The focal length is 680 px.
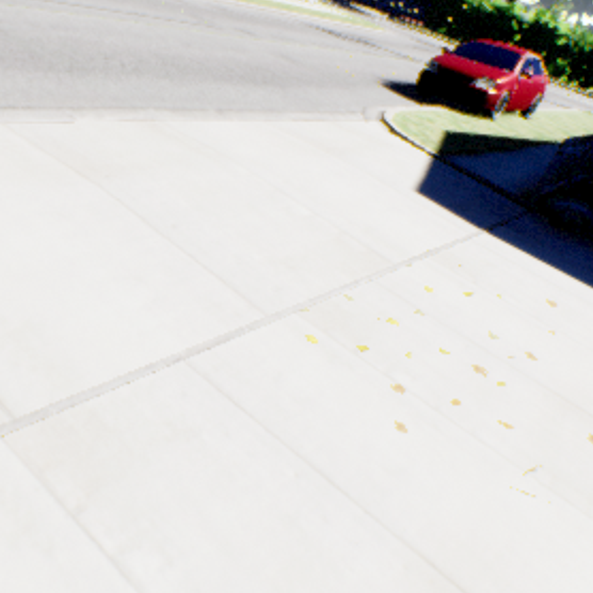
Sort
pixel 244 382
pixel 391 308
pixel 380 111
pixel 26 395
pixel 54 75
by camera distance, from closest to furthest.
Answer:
pixel 26 395, pixel 244 382, pixel 391 308, pixel 54 75, pixel 380 111

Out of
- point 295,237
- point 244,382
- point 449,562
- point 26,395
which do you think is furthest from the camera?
point 295,237

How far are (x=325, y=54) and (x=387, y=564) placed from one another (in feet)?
55.1

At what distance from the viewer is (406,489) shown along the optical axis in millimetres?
3786

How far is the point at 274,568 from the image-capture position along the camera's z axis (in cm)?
296

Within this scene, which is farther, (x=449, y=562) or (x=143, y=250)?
(x=143, y=250)

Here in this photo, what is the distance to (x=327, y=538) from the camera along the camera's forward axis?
10.6 feet

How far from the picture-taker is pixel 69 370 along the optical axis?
344 centimetres

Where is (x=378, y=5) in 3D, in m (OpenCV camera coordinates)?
(5.93, -22.38, 52.73)

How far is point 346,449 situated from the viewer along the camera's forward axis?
3.87 meters

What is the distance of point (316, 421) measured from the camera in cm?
397

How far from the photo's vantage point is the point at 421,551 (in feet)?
11.3

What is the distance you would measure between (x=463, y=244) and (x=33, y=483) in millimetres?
6041

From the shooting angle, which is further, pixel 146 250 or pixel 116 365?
pixel 146 250

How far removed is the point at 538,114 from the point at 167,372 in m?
20.3

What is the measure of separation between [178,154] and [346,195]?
6.61 ft

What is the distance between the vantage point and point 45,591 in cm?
240

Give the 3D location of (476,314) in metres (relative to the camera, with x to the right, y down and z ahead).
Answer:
(1.48, 0.13, 6.26)

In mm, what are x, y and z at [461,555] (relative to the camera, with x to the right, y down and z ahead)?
(743, 1217, 3534)

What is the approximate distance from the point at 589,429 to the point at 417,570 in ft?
7.87

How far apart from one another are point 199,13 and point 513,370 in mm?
14472

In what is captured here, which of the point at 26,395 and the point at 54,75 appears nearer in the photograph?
the point at 26,395

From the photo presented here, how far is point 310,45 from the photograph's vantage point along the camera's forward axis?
18754 millimetres
